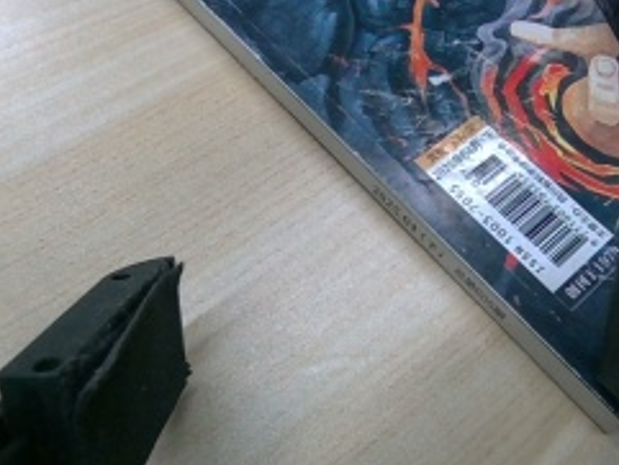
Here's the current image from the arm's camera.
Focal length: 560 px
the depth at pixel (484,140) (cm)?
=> roughly 12.0 cm
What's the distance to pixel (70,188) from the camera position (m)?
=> roughly 0.125 m
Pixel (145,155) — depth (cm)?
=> roughly 12.9 cm
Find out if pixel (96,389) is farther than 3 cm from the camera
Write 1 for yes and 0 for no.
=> 1
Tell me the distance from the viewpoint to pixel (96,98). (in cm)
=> roughly 13.7 cm
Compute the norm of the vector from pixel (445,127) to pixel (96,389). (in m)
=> roughly 0.089 m
